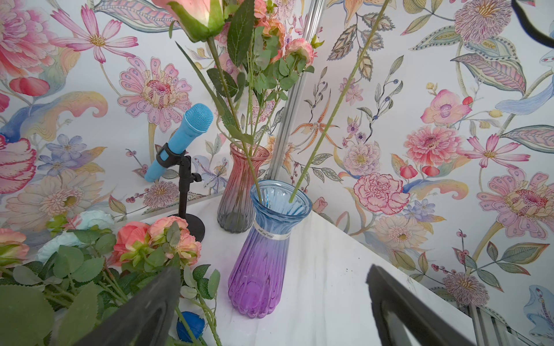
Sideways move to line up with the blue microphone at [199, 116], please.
136 millimeters to the left
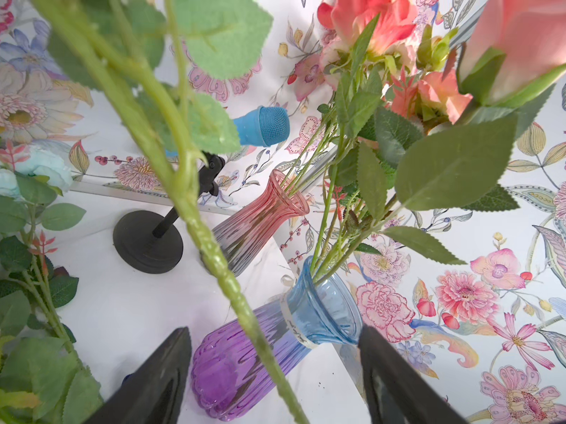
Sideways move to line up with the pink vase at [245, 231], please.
57 millimeters to the left
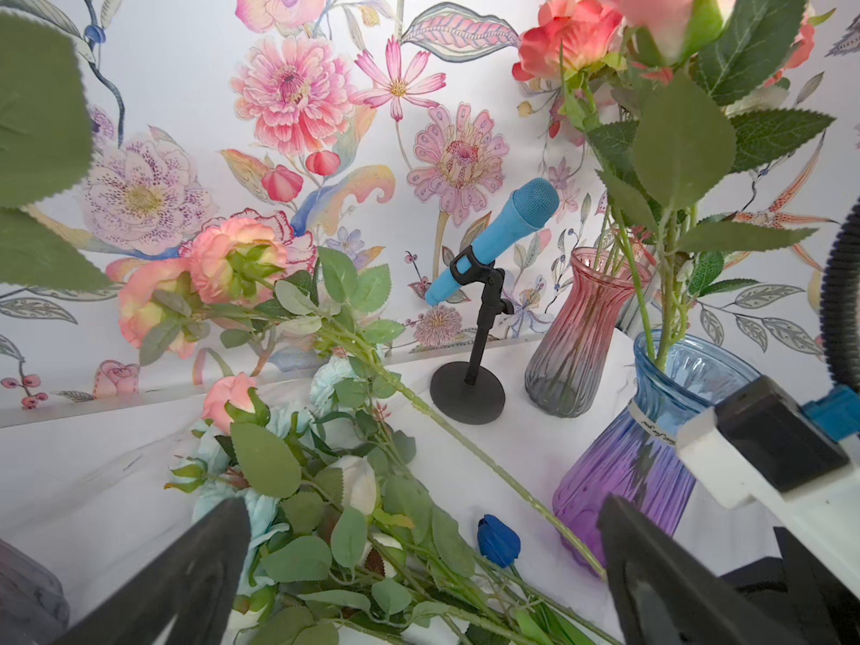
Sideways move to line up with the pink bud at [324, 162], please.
119 millimeters to the left
